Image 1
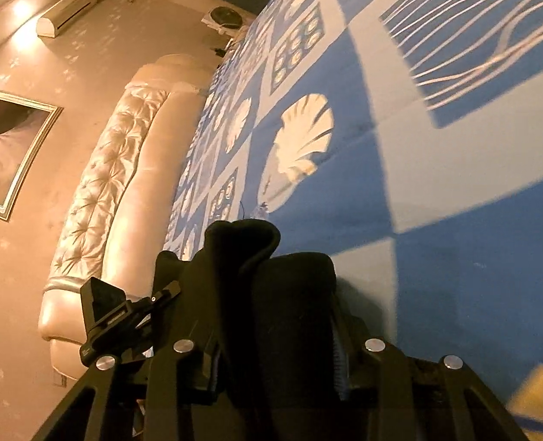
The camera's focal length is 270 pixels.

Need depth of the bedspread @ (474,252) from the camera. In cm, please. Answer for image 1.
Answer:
7.8
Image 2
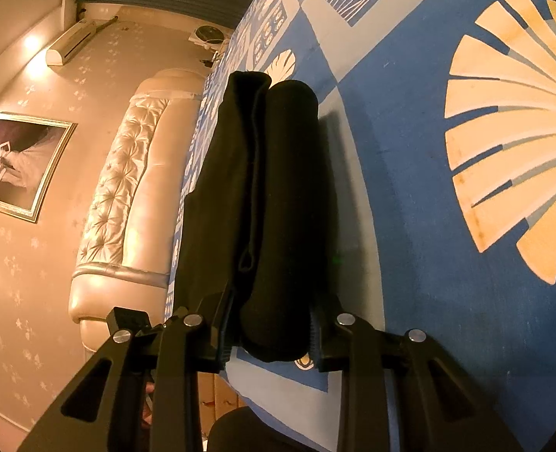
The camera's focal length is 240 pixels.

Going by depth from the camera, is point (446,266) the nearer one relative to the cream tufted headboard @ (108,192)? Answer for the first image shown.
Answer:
yes
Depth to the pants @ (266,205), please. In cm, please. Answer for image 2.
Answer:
10.5
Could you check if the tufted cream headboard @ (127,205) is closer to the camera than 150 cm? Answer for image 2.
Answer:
yes
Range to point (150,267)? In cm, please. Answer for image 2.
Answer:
101.1
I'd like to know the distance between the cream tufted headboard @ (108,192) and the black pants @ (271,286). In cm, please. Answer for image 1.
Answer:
132.4
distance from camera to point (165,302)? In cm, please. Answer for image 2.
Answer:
100.0
